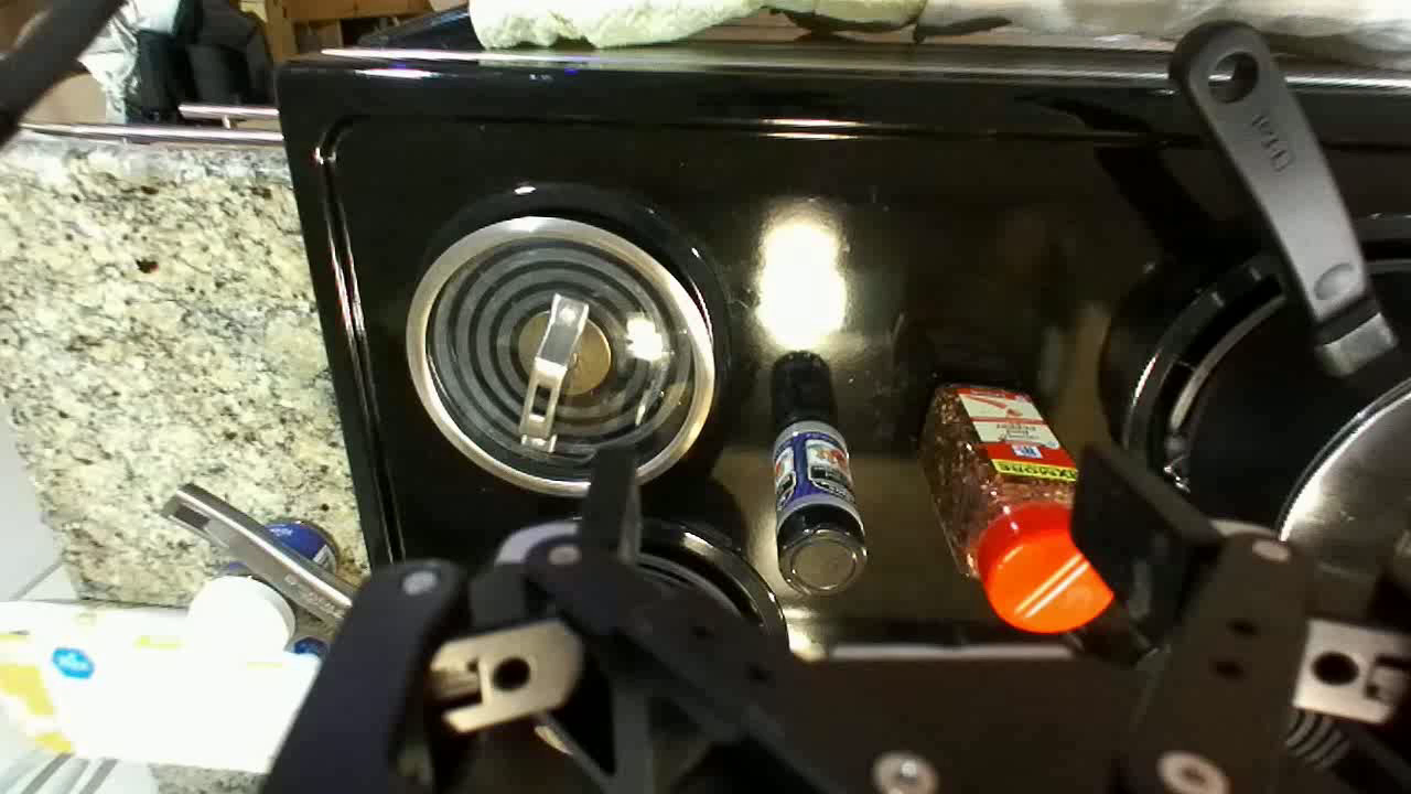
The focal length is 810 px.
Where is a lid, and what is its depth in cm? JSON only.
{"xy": [1045, 588], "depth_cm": 34.8}
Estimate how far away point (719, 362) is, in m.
0.455
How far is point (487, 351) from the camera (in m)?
0.450
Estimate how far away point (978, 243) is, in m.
0.433
